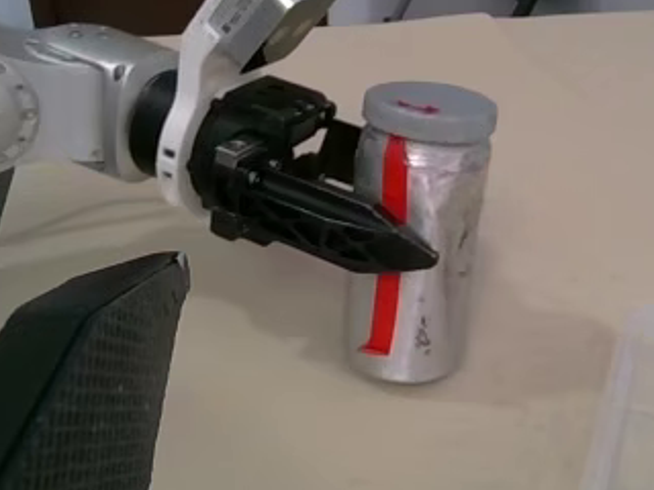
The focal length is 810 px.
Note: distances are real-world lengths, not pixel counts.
What's the length of the vector from the spot at [385, 164] to the spot at [19, 99]? Tell me briefly. -> Roughly 144 millimetres.
Length of the straight line joining the spot at [127, 305] and the spot at [174, 60]? Tell me briefly. -> It's about 269 millimetres.
Estimate how far from the lens the spot at [217, 178] is. Tell me briefly. -> Roughly 306 millimetres from the viewpoint.
